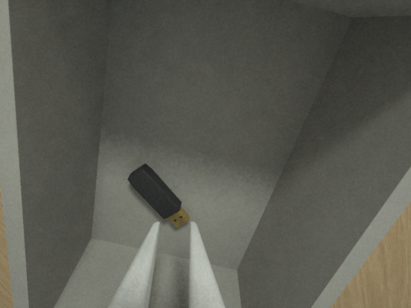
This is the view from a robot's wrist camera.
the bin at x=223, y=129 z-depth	0.165 m
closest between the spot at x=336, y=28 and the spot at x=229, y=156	the spot at x=336, y=28
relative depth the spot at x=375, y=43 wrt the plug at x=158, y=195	-0.060 m
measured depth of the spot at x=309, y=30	0.141 m
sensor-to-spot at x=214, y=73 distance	0.150 m
